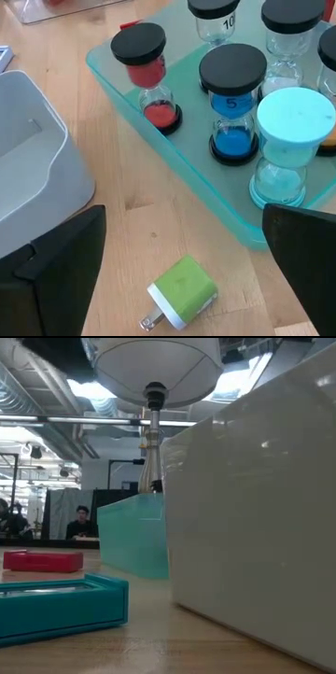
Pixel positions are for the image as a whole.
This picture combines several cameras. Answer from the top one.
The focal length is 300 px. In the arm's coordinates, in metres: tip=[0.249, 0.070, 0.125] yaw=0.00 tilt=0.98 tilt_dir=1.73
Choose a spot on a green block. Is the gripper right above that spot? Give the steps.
Green block: at (180, 291)
Spot straight below the gripper: (213, 290)
Gap right in the image ≈ -0.022 m
Gap up in the image ≈ -0.001 m
Image right, in the arm's axes = (cos(yaw), sin(yaw)) = (cos(0.00), sin(0.00)) = (1.000, 0.000)
Image up, in the arm's axes = (-sin(yaw), cos(yaw)) = (0.000, 1.000)
Move = gap right × image right + gap up × image up = -0.022 × (1.000, 0.000) + (-0.001) × (0.000, 1.000) = (-0.022, -0.001) m
Target = tip + move = (0.249, 0.070) + (-0.022, -0.001) = (0.227, 0.069) m
Distance to move = √((-0.022)² + (-0.001)²) = 0.022 m
Lined up (within 0.02 m)? 0.022 ≥ 0.02, so no
